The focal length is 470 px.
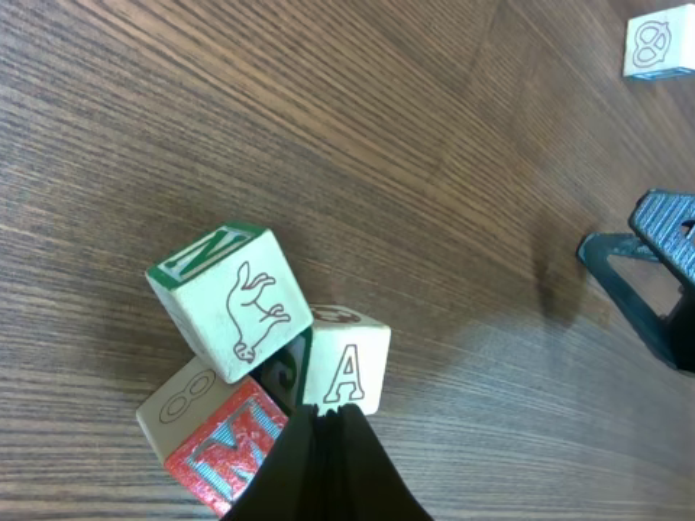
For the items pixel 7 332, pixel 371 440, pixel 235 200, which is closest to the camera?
pixel 371 440

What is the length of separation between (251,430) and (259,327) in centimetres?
2.8

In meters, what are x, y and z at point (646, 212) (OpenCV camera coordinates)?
(0.111, -0.018, 0.178)

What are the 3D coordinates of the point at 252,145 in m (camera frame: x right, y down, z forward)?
(-0.029, -0.035, 0.144)

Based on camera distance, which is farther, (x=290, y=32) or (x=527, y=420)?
(x=527, y=420)

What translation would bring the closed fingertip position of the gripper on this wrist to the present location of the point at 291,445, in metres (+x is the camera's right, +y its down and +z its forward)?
(-0.005, -0.005, -0.022)

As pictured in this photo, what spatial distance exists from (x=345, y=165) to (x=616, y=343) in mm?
248

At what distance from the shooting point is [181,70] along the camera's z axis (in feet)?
0.419

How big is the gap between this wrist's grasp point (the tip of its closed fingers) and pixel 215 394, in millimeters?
41

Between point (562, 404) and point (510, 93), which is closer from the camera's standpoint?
point (510, 93)

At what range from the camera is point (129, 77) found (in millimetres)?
121

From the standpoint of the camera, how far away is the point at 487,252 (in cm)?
21.9

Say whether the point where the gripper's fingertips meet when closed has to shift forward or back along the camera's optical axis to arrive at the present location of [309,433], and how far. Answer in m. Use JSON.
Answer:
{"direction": "back", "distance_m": 0.017}

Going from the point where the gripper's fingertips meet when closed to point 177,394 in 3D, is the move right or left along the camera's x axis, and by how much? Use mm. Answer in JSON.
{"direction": "left", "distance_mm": 44}

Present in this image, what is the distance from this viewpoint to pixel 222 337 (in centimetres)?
11.5

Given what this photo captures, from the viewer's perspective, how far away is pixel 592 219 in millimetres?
271

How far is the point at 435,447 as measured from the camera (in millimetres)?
219

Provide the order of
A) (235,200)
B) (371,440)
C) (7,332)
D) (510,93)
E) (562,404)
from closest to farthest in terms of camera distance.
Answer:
1. (371,440)
2. (7,332)
3. (235,200)
4. (510,93)
5. (562,404)

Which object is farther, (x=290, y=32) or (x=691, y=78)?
(x=691, y=78)

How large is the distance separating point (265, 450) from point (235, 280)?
0.159ft

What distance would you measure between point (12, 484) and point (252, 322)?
0.250 feet

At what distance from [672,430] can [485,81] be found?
1.213 feet

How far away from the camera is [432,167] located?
7.48 inches

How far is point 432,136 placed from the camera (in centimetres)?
18.7

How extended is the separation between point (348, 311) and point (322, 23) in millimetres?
95

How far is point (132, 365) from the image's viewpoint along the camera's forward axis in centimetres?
13.2

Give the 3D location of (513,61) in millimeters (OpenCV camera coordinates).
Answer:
(73, -88, 209)
